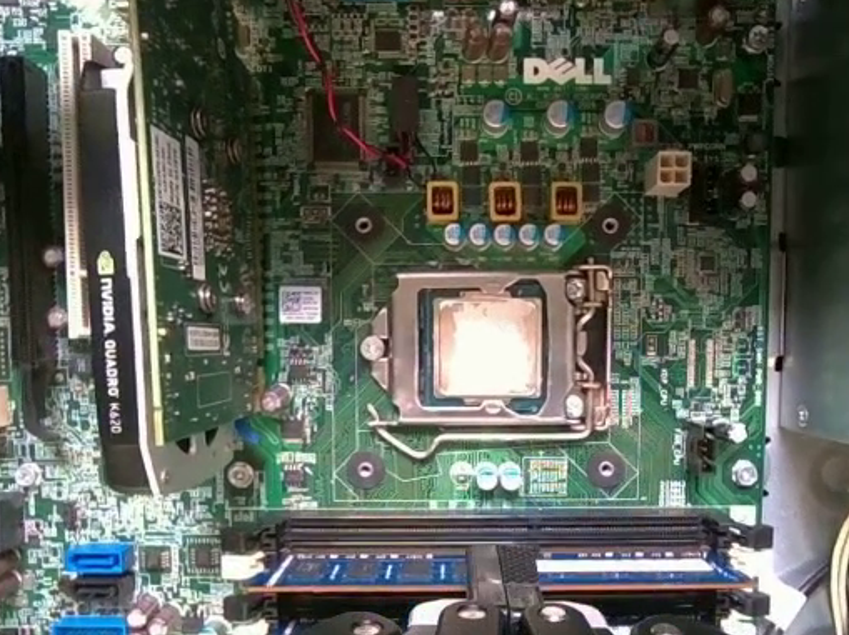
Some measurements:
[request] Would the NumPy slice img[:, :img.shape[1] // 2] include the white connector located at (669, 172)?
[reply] no
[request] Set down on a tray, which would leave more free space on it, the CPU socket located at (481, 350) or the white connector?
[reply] the white connector
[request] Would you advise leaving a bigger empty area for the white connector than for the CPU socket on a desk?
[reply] no
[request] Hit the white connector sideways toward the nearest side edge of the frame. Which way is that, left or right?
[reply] right
